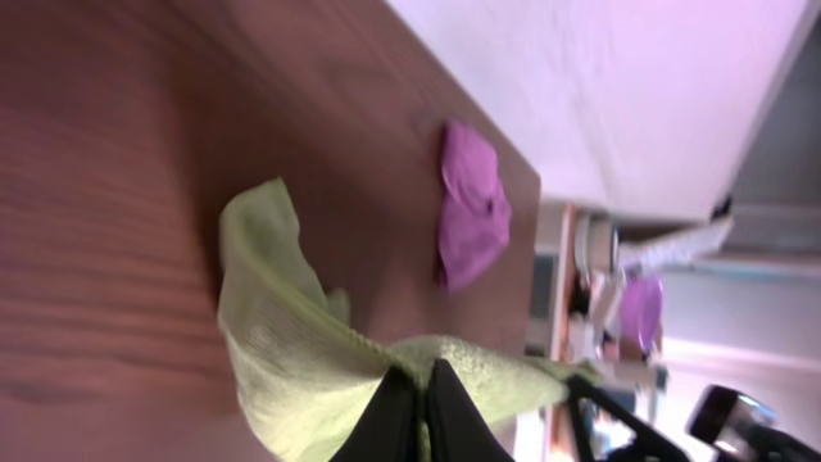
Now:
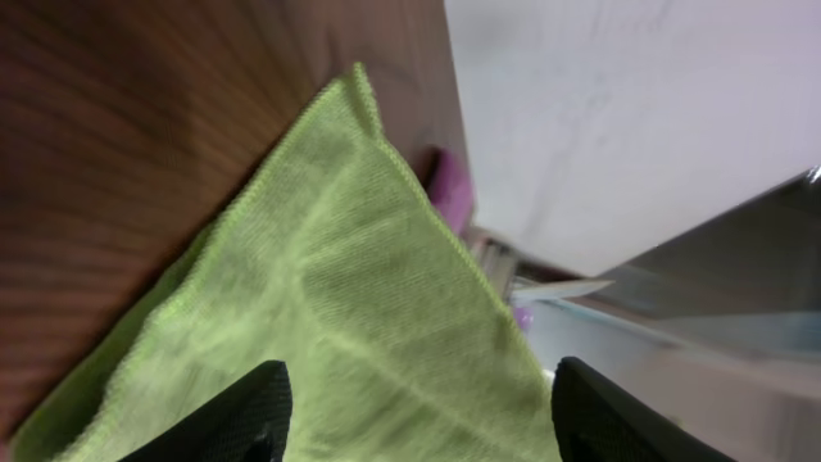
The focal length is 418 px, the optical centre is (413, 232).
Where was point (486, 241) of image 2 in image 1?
[574, 214]
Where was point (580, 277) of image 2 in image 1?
[692, 223]
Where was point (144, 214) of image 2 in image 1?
[210, 170]
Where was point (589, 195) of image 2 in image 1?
[630, 128]
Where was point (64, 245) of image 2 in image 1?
[177, 182]
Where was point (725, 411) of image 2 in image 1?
out of view
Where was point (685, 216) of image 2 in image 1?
[735, 114]
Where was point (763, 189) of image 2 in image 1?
[781, 55]
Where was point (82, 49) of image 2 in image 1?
[166, 97]
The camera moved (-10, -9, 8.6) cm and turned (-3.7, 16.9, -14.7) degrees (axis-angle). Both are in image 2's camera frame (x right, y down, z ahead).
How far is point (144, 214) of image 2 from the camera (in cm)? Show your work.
In image 1: (210, 170)
Lens distortion: small
Without the rotation = (210, 170) rotated by (3.7, -16.9, 14.7) degrees = (56, 46)
Disparity in y = 46 - 214 = -168 px
Pixels from centre = 46 - 232 = -186 px
Depth = (focal length * move down - pixels from centre * move ahead) / disparity = (418 * (-9) - (-186) * 8.6) / (-168) = (-3762 - (-1599.6)) / (-168) = -2162.4 / (-168) = 12.9 cm
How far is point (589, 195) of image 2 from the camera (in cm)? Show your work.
In image 1: (630, 128)
Lens distortion: small
Without the rotation = (630, 128) rotated by (3.7, -16.9, 14.7) degrees = (514, 150)
Disparity in x = 514 - 589 = -75 px
Pixels from centre = 514 - 413 = 101 px
Depth = (focal length * move right - pixels from centre * move ahead) / disparity = (418 * (-10) - 101 * 8.6) / (-75) = (-4180 - 868.6) / (-75) = -5048.6 / (-75) = 67.3 cm
